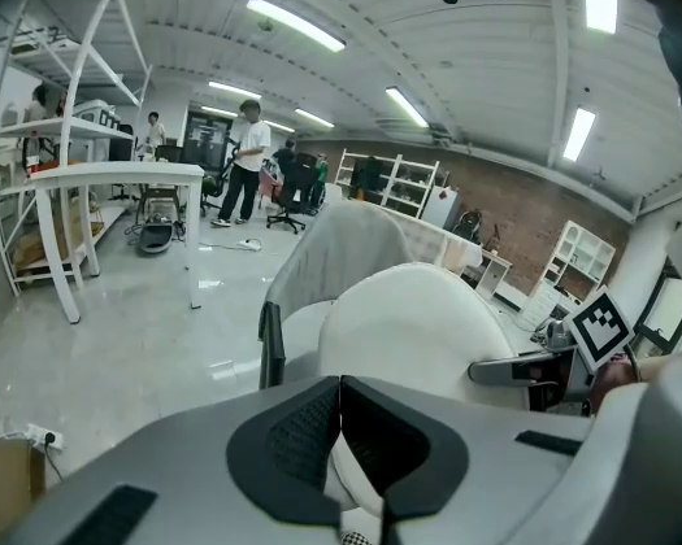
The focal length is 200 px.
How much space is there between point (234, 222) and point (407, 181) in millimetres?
3641

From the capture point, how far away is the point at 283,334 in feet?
3.622

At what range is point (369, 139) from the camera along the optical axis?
16.416ft

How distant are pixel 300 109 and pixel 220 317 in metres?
5.367

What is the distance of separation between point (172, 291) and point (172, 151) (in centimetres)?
264.2

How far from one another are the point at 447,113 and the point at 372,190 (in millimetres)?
2349

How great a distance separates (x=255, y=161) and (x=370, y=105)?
319.4 centimetres

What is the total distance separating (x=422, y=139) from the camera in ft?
12.984

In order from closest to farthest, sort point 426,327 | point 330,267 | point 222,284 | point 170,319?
point 426,327
point 330,267
point 170,319
point 222,284

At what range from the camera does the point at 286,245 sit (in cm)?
235.9

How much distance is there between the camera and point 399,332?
0.240 m

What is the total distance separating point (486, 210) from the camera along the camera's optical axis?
340.3 cm

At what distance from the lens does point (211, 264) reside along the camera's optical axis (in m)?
1.501

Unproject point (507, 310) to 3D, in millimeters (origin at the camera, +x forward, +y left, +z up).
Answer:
(2839, -2933, -651)

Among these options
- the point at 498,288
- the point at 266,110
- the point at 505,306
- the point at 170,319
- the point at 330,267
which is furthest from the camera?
the point at 266,110

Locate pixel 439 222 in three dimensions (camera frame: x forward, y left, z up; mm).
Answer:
(3672, -1977, 1015)

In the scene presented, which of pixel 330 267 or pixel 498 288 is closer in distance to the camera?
pixel 330 267

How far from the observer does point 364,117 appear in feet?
14.165

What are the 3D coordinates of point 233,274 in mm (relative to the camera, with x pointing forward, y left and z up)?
(1472, 870, -11)

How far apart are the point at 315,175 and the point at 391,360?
2834 mm

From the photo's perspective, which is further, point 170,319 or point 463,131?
point 463,131

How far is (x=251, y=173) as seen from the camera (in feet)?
7.822
